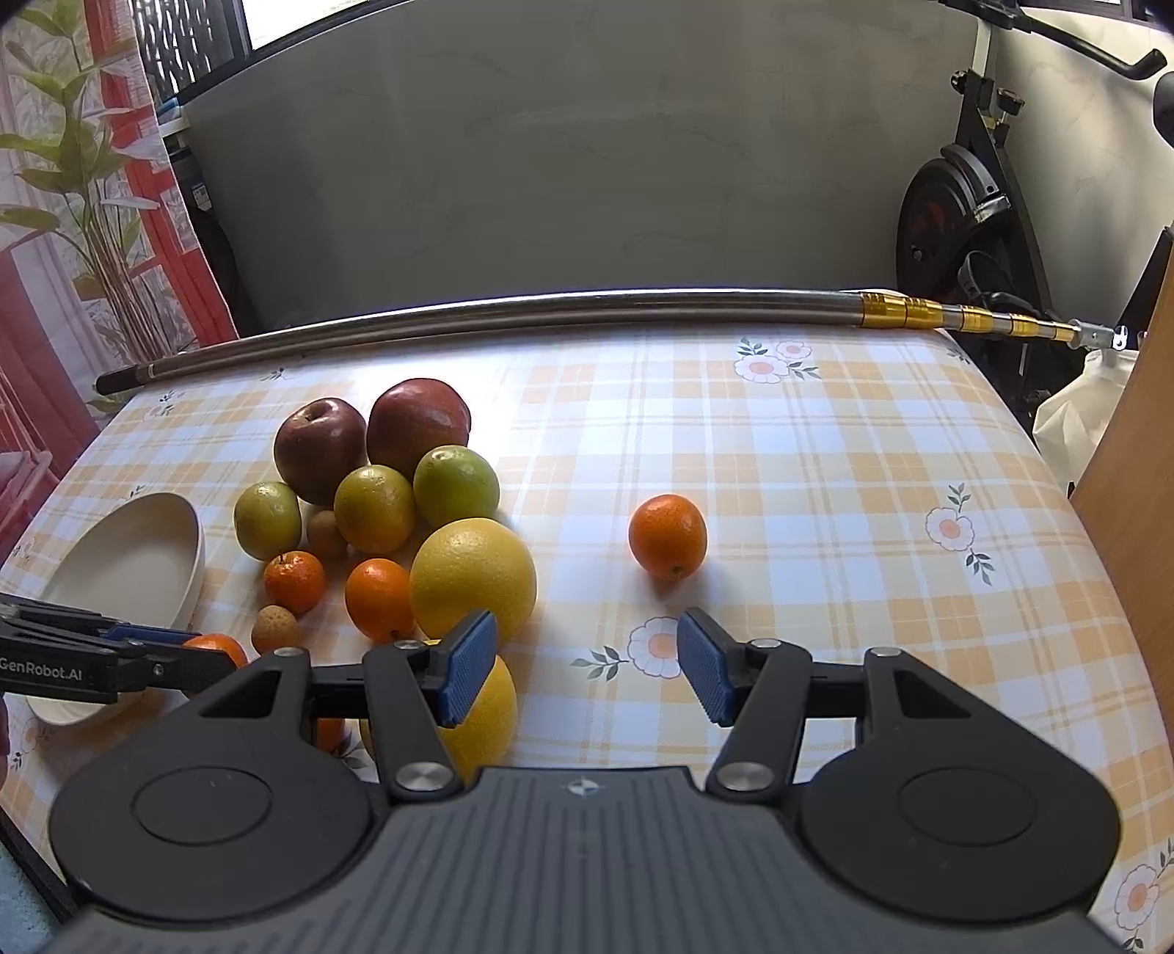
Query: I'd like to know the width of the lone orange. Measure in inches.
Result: 1.4 in
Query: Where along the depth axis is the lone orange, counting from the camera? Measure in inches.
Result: 9.4 in
